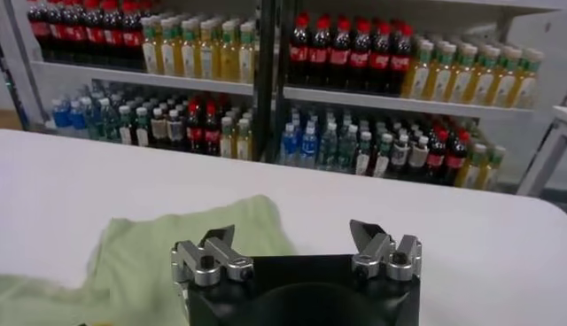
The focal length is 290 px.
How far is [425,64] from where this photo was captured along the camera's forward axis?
1.003 m

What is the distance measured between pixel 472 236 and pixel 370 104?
80.1 centimetres

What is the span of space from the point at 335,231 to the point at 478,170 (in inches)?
41.73

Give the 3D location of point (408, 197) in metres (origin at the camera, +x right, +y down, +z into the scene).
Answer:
(0.157, 0.039, 0.378)

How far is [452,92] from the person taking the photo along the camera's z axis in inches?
40.66

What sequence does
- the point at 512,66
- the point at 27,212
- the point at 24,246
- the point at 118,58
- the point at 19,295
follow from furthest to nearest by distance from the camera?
the point at 118,58
the point at 512,66
the point at 27,212
the point at 24,246
the point at 19,295

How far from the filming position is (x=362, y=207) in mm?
350

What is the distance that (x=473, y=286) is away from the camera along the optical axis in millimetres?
262

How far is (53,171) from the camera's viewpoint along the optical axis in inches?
14.30

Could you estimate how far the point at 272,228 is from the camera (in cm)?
30.5

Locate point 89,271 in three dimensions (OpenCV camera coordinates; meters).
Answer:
(-0.166, 0.088, 0.244)

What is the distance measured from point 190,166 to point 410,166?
3.184 feet

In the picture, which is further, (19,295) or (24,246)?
(24,246)

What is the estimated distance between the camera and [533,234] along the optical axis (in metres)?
0.333

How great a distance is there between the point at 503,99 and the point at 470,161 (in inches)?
9.50

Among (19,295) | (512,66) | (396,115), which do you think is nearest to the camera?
(19,295)

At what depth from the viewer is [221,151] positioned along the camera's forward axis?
1.205 m

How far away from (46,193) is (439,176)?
120.9 centimetres

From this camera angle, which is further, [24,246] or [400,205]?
[400,205]

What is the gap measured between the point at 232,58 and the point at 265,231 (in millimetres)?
914

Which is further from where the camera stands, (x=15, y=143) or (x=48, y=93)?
(x=48, y=93)

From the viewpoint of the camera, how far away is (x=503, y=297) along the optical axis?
0.839 ft

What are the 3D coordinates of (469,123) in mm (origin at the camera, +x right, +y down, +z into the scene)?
(796, -187, 1269)
